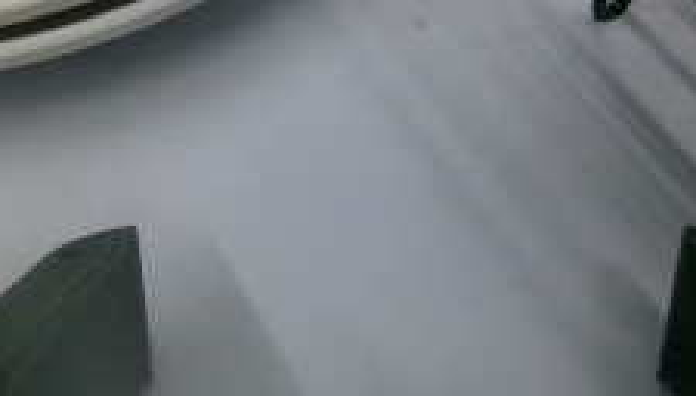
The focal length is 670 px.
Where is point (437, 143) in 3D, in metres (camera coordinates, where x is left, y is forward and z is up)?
(-0.016, 0.122, 0.010)

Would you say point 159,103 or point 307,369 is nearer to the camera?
point 307,369

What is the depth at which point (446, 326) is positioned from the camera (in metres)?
0.104

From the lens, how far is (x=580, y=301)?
0.106m

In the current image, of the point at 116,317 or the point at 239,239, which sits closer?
the point at 116,317

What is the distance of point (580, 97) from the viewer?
12.6 cm

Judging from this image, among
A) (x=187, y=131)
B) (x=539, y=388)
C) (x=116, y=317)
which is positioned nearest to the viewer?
(x=116, y=317)

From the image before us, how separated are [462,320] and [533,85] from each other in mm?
50

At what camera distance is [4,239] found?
114mm

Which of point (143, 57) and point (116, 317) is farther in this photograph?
point (143, 57)

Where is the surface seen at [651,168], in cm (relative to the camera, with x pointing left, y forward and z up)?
(-5.3, 11.8, 0.5)

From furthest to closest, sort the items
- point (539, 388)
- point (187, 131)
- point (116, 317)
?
point (187, 131), point (539, 388), point (116, 317)

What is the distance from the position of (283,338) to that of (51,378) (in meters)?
0.045

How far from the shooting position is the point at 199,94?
0.422ft

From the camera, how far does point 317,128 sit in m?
0.124

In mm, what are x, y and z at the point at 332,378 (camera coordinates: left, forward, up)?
(2, 101, -27)

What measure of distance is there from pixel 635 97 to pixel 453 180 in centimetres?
3.9

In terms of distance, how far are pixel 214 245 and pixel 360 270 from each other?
2.5cm

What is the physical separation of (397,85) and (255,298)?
0.049 meters

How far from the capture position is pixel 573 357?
102mm

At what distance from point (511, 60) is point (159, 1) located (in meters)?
0.066

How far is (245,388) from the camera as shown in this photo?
100 millimetres

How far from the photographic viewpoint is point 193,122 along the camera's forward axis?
125 mm
